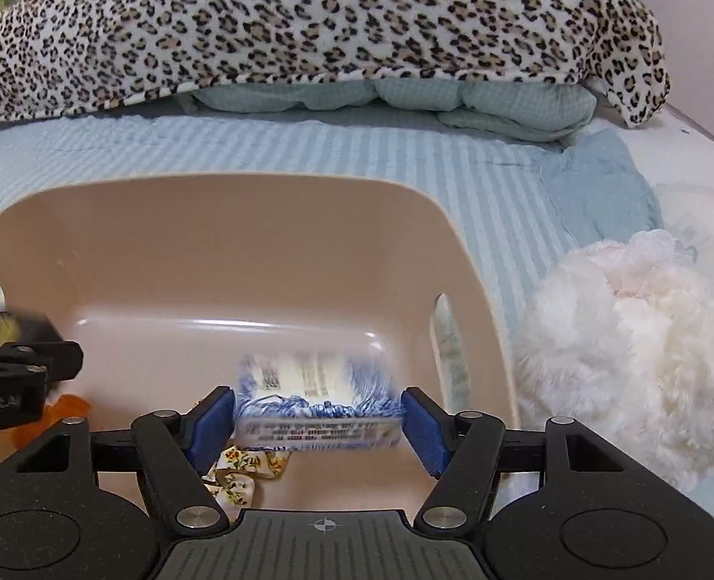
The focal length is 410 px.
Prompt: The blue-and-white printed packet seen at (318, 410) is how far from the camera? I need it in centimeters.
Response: Its depth is about 12.1 centimeters.

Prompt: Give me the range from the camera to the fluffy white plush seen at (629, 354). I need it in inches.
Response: Roughly 7.1 inches.

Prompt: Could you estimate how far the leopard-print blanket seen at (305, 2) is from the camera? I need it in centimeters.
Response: 48.5 centimeters.

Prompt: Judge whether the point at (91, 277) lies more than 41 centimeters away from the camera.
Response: no

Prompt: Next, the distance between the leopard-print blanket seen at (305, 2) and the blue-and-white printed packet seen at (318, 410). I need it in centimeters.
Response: Estimated: 57.5 centimeters.

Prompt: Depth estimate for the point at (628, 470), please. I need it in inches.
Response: Maybe 2.5 inches.

